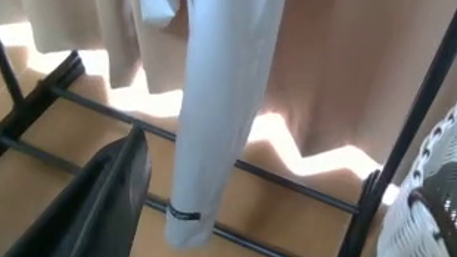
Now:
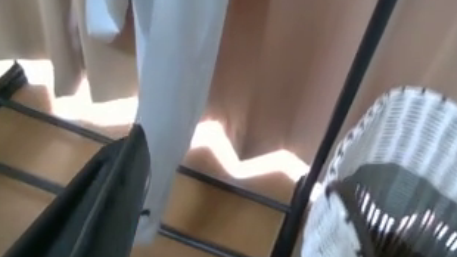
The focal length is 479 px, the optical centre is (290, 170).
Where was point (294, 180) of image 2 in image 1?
[361, 179]
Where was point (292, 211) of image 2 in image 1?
[361, 213]
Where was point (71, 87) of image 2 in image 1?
[127, 78]
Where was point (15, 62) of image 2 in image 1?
[73, 52]
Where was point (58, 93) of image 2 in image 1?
[114, 84]
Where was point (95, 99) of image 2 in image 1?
[151, 90]
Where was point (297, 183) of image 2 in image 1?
[365, 182]
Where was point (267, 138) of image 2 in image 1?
[333, 132]
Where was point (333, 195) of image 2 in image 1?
[419, 205]
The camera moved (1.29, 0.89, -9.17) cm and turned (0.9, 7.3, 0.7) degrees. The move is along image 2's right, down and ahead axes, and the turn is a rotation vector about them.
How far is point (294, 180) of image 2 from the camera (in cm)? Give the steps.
Match in image 1: (361, 179)
Lens distortion: small
Corrected for the turn = (361, 179) rotated by (-0.9, -7.3, -0.7) degrees = (300, 186)
Disparity in x = 300 - 294 = 6 px, too small to triangulate
Depth by eye ≈ 110.9 cm
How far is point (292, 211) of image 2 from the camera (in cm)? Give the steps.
Match in image 1: (361, 213)
Lens distortion: small
Corrected for the turn = (361, 213) rotated by (-0.9, -7.3, -0.7) degrees = (300, 220)
Disparity in y = 220 - 211 = 9 px, too small to triangulate
Depth by eye ≈ 102.0 cm
